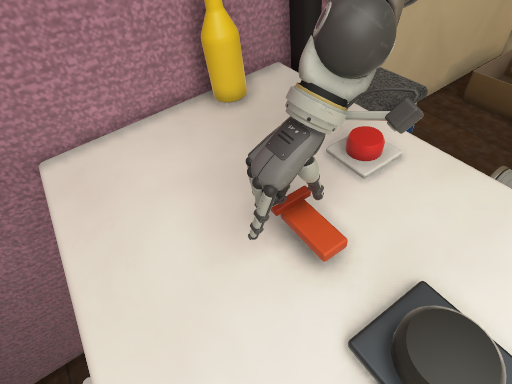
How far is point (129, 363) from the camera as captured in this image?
1.152 feet

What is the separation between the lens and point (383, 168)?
50.9 cm

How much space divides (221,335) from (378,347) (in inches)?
6.64

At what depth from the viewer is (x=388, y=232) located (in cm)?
42.8

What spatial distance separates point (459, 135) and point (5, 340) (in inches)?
80.86

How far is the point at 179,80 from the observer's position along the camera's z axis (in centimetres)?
68.3

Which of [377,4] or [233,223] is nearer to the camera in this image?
[377,4]

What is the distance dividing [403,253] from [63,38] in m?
0.623

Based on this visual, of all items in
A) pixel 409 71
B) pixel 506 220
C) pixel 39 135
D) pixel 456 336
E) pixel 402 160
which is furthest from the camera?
pixel 409 71

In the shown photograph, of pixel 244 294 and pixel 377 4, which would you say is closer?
pixel 377 4

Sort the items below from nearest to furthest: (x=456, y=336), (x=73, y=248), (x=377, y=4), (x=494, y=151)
1. (x=377, y=4)
2. (x=456, y=336)
3. (x=73, y=248)
4. (x=494, y=151)

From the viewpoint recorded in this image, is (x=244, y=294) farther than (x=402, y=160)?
No

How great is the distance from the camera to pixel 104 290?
0.416 meters

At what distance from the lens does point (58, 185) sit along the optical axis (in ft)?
1.869

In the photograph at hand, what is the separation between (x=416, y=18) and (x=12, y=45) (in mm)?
1594

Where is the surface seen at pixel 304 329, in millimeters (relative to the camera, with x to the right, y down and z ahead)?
(54, 154, 355)

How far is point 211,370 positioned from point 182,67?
57.4 centimetres

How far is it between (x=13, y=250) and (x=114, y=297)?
1.499ft

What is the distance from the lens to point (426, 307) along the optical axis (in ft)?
1.039

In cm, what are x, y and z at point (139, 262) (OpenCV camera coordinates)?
(-16.2, 9.8, 44.0)

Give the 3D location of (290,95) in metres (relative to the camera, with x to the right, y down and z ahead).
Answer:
(0.034, -0.094, 0.309)

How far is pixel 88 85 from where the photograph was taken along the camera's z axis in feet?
1.936

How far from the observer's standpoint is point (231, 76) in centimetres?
64.8
